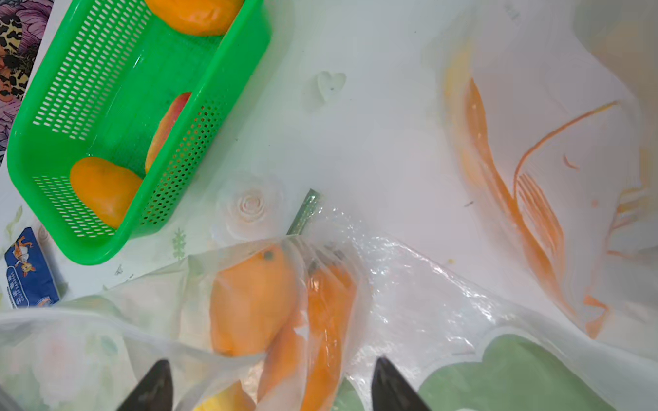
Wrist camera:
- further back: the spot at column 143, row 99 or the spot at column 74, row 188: The spot at column 143, row 99
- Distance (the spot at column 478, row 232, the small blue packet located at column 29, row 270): 581mm
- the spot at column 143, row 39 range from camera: 434mm
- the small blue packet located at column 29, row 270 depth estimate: 416mm
